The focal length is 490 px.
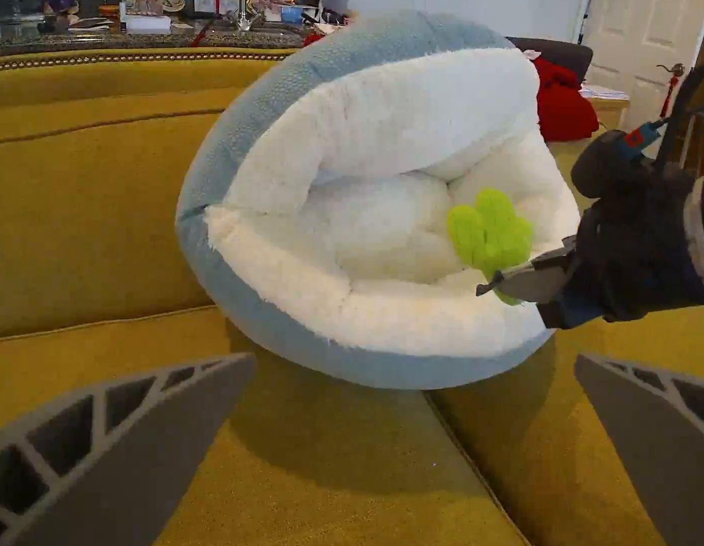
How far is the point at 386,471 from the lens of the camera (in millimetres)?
446

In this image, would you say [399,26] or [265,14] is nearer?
[399,26]

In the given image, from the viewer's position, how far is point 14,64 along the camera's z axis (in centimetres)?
72.1

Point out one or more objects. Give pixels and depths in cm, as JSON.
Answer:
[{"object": "cactus", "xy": [492, 232], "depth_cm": 38.3}]

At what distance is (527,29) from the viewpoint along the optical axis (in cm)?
245.3

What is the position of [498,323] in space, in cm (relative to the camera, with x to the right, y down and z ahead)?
(13.5, 4.8, 44.4)

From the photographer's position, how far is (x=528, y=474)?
1.545ft

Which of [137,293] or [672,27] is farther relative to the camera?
[672,27]

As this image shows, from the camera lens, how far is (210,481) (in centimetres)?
41.7

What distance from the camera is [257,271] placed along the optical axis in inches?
15.23

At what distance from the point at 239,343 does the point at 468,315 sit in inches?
10.23

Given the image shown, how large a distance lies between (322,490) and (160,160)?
44.5 cm

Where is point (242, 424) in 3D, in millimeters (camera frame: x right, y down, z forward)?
(-103, 142, 468)

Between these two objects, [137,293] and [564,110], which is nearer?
[137,293]

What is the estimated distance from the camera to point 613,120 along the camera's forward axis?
7.374ft

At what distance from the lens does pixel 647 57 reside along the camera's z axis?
7.401 ft

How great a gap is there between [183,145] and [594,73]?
270.0cm

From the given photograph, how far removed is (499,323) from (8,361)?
1.692 ft
